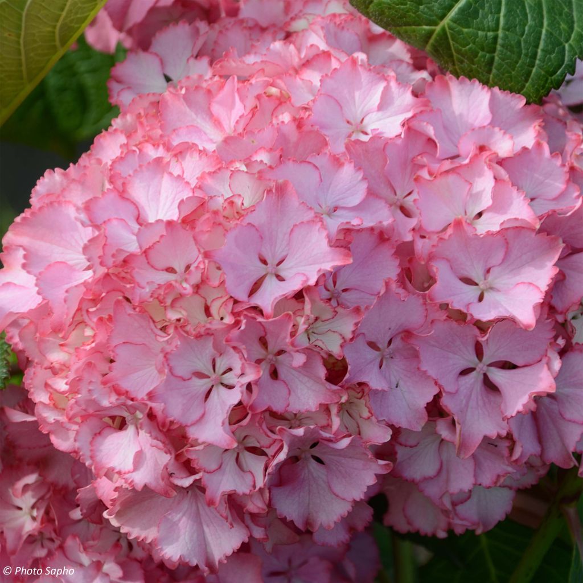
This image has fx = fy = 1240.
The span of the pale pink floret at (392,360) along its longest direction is 43mm.
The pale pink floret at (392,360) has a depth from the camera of 402mm.
